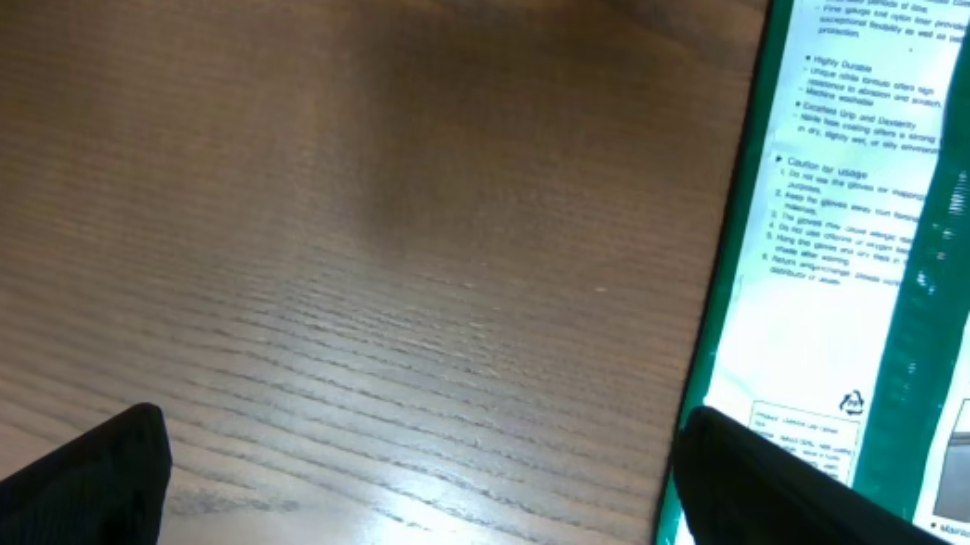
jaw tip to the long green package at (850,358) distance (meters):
0.169
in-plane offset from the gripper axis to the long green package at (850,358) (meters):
right by 0.139 / down by 0.049
